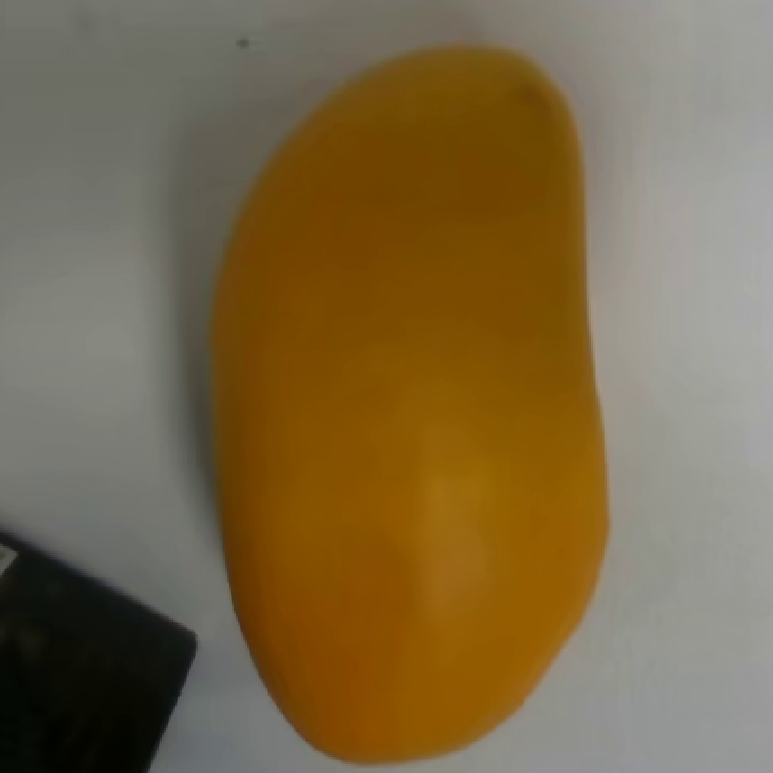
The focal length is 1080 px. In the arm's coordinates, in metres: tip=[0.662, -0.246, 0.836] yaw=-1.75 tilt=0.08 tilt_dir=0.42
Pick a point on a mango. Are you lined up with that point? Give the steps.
Mango: at (415, 415)
Going straight down, the gripper lands at: (506, 541)
Error right in the image ≈ -0.014 m
Error up in the image ≈ 0.020 m
Image right, in the arm's axes = (cos(yaw), sin(yaw)) = (cos(-1.75), sin(-1.75)) = (-0.178, -0.984)
Image up, in the arm's axes = (-sin(yaw), cos(yaw)) = (0.984, -0.178)
Move = error right × image right + error up × image up = -0.014 × (-0.178, -0.984) + 0.020 × (0.984, -0.178) = (0.022, 0.010) m
Goal = tip + move = (0.662, -0.246) + (0.022, 0.010) = (0.684, -0.236) m
Distance to move = √(0.022² + 0.010²) = 0.024 m
Lined up (within 0.02 m)? 0.024 ≥ 0.02, so no
